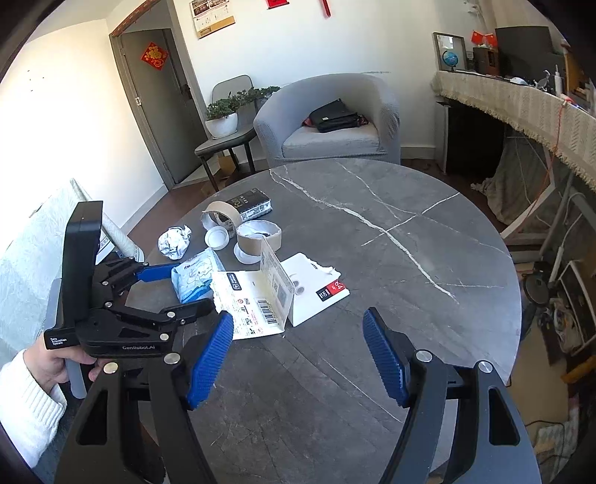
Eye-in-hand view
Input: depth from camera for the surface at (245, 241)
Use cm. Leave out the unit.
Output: 23
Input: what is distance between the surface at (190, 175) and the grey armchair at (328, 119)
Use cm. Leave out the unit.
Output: 189
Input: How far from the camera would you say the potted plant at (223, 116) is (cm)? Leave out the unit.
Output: 115
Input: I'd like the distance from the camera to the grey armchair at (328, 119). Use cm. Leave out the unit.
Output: 107
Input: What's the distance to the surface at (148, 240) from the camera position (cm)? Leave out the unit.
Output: 146
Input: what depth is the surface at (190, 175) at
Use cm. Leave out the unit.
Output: 233
